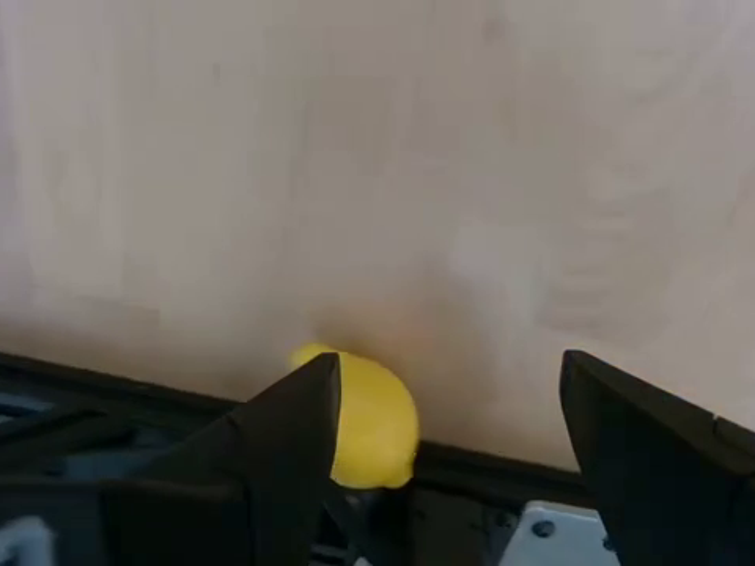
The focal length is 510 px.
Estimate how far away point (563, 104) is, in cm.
15.5
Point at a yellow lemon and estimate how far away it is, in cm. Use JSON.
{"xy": [359, 417], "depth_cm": 18.4}
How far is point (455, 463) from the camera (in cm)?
19.8
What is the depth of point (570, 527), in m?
0.213
